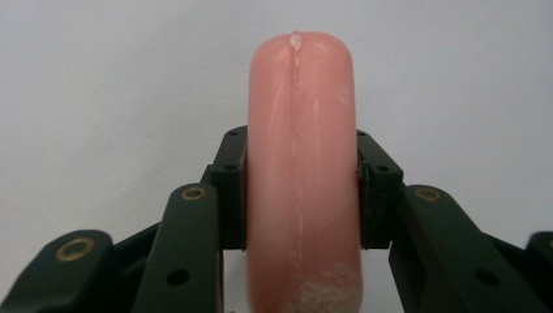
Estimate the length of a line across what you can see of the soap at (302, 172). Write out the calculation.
Physical size ≈ 3.2 cm
Endpoints: (247, 172), (355, 172)
Size in the image = 355 − 247 = 108 px
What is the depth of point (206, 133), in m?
0.14
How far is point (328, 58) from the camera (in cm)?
8.5
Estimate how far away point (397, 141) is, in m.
0.14
